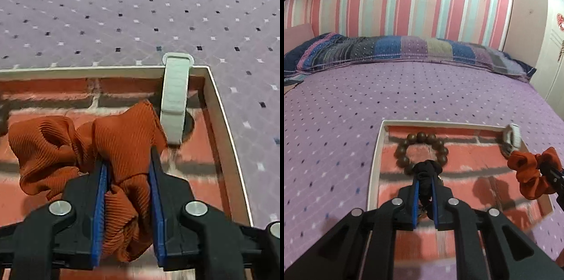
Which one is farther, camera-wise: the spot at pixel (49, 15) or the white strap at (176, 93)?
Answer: the spot at pixel (49, 15)
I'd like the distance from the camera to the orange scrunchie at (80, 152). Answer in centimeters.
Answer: approx. 12.3cm
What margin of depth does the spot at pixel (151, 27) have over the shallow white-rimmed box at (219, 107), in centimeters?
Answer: approx. 13.8cm
